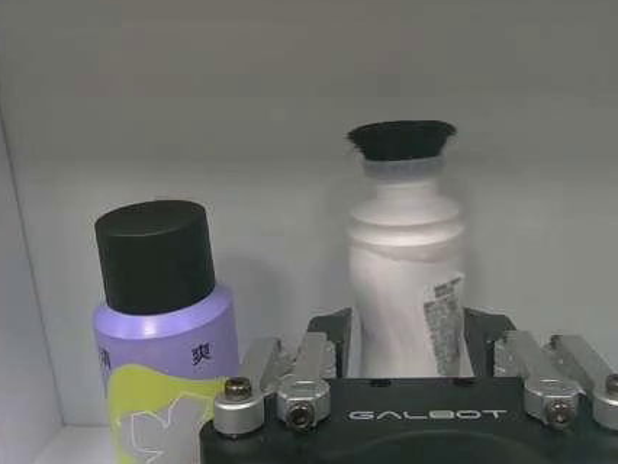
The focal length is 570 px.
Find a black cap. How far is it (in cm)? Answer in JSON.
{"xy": [155, 258], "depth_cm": 17.4}
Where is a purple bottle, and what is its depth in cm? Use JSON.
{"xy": [166, 319], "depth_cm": 17.6}
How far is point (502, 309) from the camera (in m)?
0.23
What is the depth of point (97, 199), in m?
0.22
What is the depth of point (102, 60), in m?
0.21
